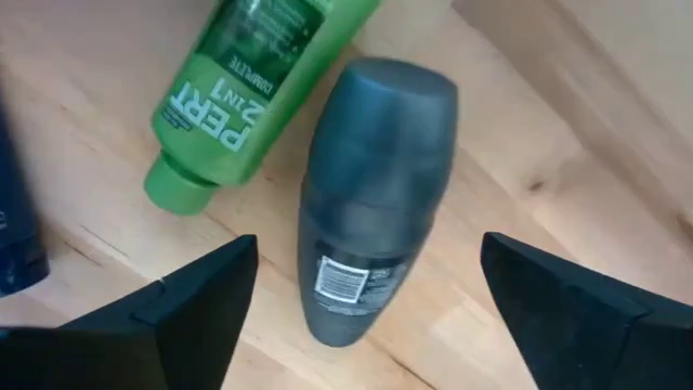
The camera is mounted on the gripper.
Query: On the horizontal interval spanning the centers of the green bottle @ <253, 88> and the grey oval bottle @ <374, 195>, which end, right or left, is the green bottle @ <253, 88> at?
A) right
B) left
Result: B
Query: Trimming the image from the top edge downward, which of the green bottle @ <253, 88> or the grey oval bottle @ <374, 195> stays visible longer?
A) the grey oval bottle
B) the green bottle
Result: A
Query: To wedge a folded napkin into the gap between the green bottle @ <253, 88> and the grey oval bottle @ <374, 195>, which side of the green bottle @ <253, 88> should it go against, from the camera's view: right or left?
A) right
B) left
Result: A
